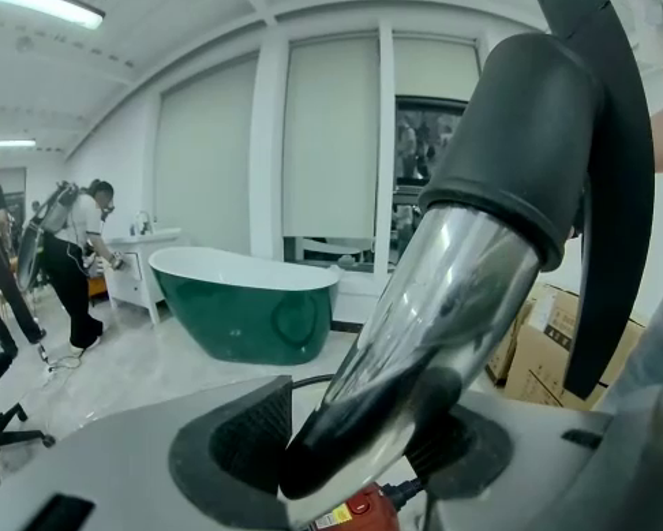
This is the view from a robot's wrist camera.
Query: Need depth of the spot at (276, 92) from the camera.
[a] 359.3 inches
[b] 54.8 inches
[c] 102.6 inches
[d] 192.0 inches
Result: b
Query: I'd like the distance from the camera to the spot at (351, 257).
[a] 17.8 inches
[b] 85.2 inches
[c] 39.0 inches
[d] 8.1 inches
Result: b
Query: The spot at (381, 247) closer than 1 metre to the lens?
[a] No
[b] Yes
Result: a
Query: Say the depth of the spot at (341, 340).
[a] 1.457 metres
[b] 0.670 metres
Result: a
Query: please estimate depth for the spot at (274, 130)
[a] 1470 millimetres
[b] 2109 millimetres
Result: a
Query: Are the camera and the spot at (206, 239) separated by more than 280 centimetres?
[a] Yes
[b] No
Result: b
